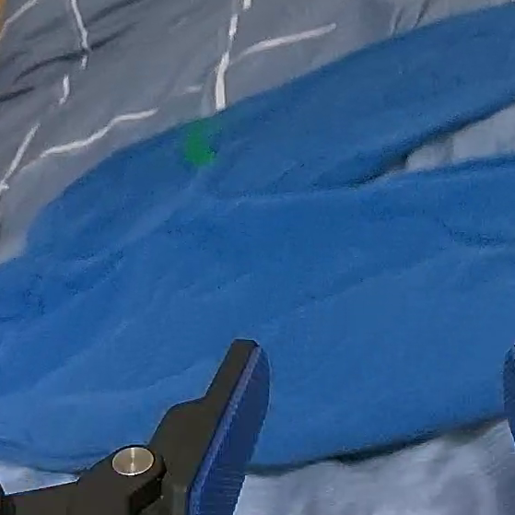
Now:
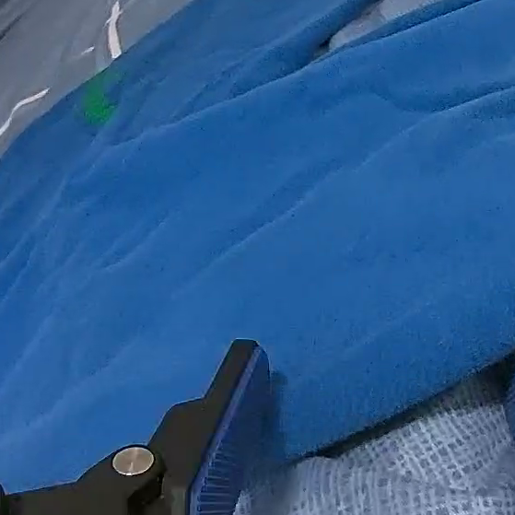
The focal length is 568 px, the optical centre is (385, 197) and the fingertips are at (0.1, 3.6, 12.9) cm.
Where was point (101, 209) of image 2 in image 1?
[192, 249]
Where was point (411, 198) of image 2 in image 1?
[436, 307]
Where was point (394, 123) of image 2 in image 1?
[437, 247]
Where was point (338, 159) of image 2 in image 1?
[390, 264]
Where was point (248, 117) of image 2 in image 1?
[328, 211]
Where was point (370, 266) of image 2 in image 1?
[395, 349]
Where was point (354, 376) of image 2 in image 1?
[368, 414]
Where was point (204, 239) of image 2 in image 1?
[280, 298]
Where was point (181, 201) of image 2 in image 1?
[266, 262]
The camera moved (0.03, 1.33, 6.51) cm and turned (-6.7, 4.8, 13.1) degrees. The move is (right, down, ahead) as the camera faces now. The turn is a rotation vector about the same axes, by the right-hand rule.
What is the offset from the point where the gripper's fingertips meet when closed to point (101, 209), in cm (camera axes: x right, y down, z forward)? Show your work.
Match in image 1: (192, 249)
Lens distortion: too large to triangulate
Depth ≈ 22.1 cm
Right of the camera ≈ -12.1 cm
Down from the camera ≈ 0.5 cm
From the fingertips = (right, down, depth) − fingertips = (-12.1, 0.5, 22.1) − (0.1, 3.6, 12.9) = (-12.2, -3.1, 9.2) cm
Between the fingers? no
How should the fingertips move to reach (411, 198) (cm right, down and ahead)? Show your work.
Match in image 1: (436, 307)
Lens distortion: small
Corrected for the turn = (436, 307) rotated by (6.7, -4.8, -13.1) degrees = (404, 231)
Shift in y = 231 − 198 = 33 px
Pixels from centre = 231 − 197 = 34 px
Depth = (focal length × move down − pixels from centre × move ahead) ÷ shift = (568 × 1.33 − 34 × 6.51) ÷ 33 = (755.44 − 221.34) ÷ 33 = 534.1 ÷ 33 = 16.2 cm
Right of the camera = (x − centre x) × depth ÷ focal length = (411 − 385) × 16.2 ÷ 568 = 0.7 cm
Down from the camera = (y − centre y) × depth ÷ focal length = (198 − 197) × 16.2 ÷ 568 = 0.0 cm
From the fingertips = (right, down, depth) − fingertips = (0.7, 0.0, 16.2) − (0.1, 3.6, 12.9) = (0.6, -3.6, 3.3) cm
Between the fingers? no
